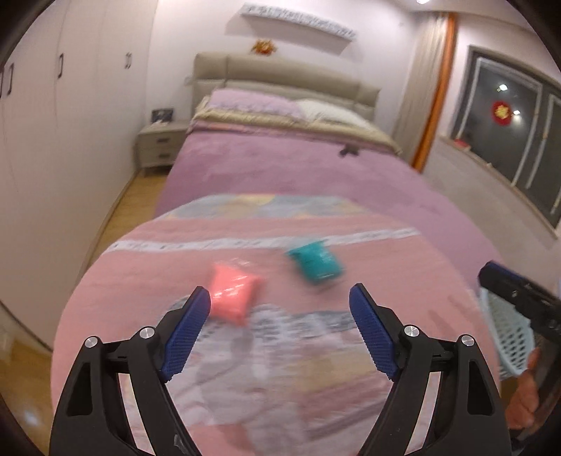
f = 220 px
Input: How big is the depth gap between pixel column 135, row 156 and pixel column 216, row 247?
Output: 127.8 cm farther.
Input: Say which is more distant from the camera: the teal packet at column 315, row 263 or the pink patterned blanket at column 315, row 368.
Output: The teal packet is further.
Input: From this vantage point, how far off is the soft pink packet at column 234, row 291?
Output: Estimated at 18.6 cm.
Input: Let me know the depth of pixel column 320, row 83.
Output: 165.9 cm or so.
